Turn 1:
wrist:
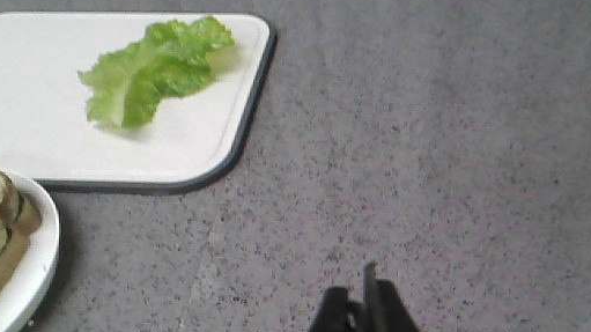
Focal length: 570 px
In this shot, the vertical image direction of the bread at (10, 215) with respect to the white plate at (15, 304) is up.
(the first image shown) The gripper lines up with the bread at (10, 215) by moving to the left.
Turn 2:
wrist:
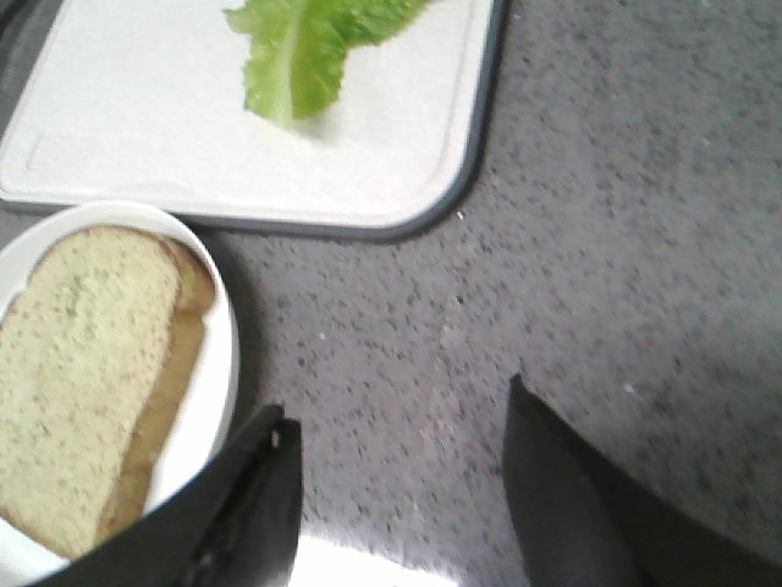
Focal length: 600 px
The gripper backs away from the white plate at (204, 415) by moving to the right.
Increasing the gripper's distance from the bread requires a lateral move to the right.
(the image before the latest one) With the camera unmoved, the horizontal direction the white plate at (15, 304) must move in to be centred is right.
